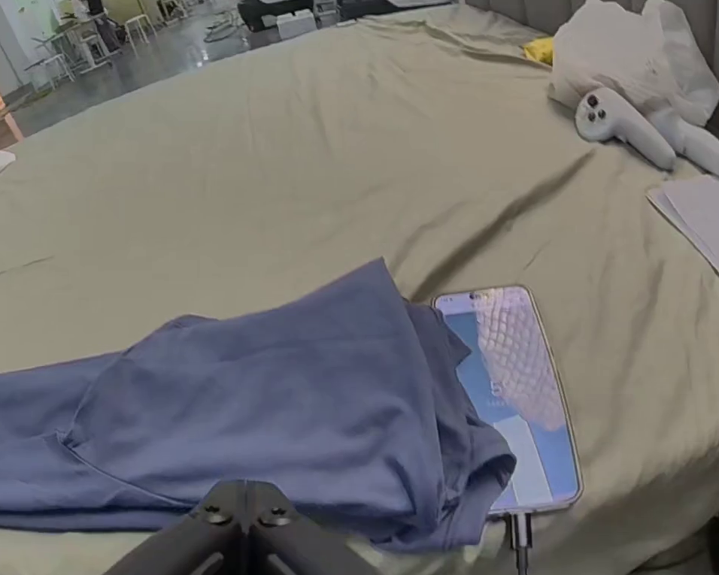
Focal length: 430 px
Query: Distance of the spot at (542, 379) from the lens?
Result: 247 millimetres
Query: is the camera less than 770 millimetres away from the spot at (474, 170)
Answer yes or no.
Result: Yes
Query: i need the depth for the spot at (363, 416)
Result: 208 millimetres
